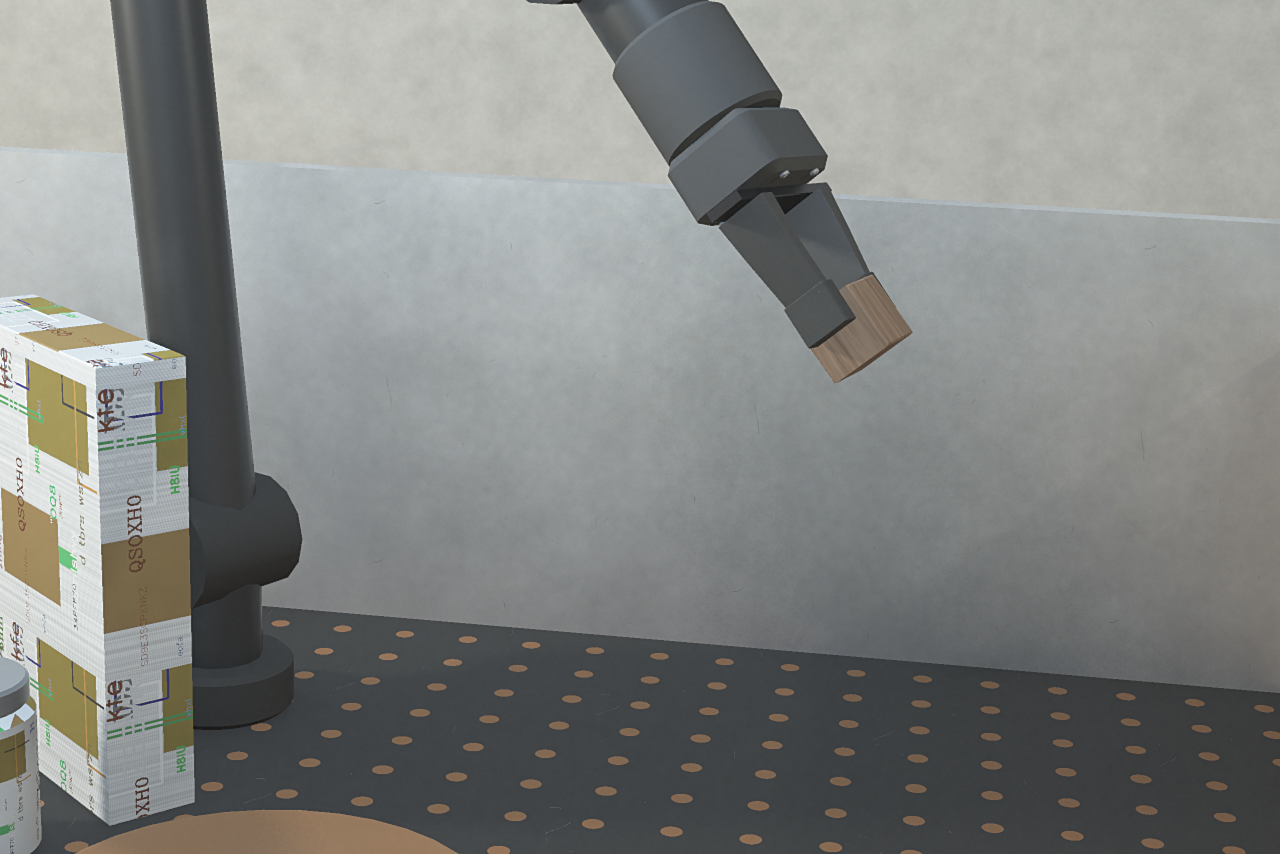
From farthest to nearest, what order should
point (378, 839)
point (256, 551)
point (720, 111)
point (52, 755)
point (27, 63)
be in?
point (27, 63) → point (256, 551) → point (52, 755) → point (378, 839) → point (720, 111)

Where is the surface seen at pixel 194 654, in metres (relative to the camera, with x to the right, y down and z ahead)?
(-0.285, 0.146, 1.375)

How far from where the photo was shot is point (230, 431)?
135.0 cm

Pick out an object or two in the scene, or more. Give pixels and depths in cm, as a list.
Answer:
- block (862, 331): 103.1 cm

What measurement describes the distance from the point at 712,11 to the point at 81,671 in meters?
0.525

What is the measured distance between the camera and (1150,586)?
149.0 cm

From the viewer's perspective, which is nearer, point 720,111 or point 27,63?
point 720,111

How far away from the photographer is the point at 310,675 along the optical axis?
57.64 inches

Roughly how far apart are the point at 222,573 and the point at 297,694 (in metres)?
0.127

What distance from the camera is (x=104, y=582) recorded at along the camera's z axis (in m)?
1.193

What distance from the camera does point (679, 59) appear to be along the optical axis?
1.045 metres

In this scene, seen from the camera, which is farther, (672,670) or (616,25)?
(672,670)

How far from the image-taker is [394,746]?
1354 mm

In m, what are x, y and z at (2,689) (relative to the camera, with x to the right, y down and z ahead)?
(-0.342, 0.141, 1.152)

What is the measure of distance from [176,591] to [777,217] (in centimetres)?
43.1

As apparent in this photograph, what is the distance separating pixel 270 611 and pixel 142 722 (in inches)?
14.02

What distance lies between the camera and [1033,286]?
4.756 ft

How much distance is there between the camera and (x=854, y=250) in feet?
3.523
